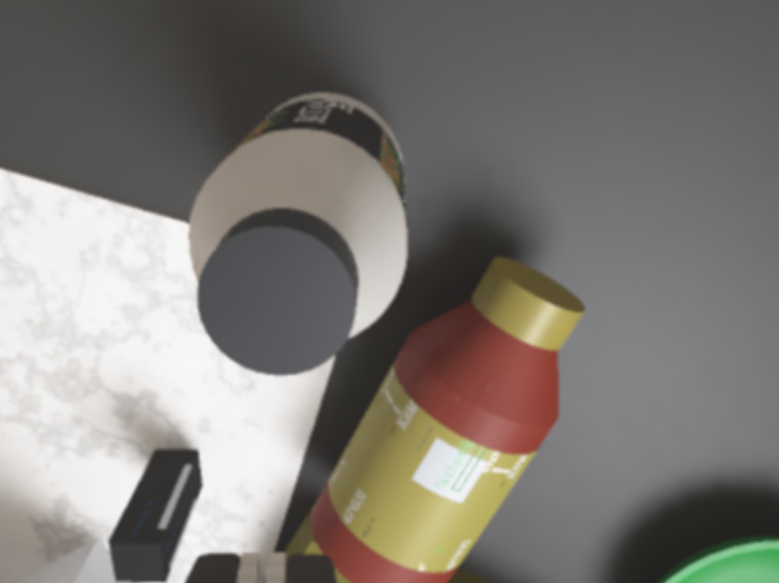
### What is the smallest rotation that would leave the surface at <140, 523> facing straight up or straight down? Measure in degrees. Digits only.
90

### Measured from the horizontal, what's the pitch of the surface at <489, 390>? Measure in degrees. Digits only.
32

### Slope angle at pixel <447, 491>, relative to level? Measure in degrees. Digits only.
1

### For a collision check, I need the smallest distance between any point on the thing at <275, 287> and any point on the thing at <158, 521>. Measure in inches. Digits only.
3.4

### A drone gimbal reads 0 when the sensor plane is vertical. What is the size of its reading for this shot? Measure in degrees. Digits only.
69

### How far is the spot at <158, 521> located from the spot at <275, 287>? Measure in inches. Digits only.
5.3

